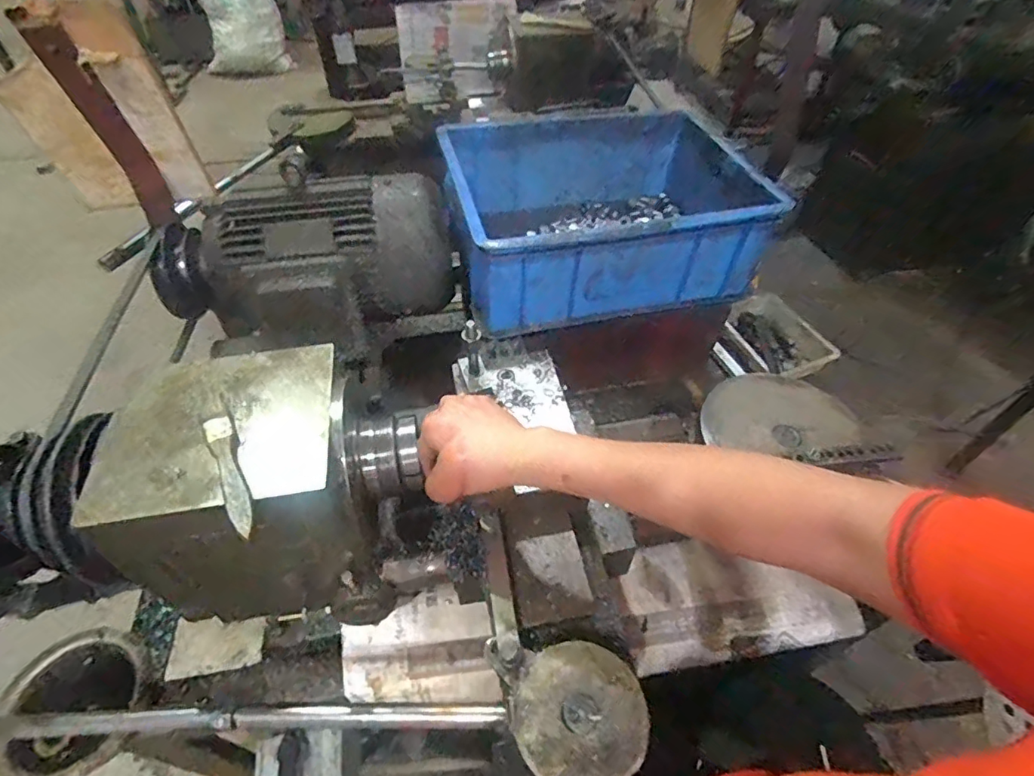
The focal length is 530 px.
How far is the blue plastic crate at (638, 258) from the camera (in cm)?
75.9
